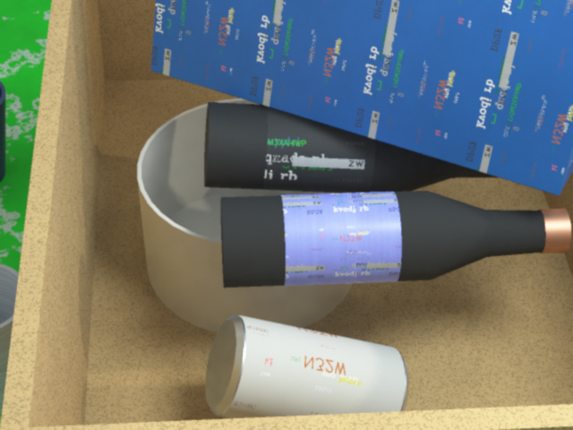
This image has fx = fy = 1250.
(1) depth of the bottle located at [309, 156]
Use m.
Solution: approx. 0.855 metres
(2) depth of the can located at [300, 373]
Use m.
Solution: approx. 0.791 metres
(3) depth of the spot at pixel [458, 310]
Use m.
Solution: approx. 0.948 metres
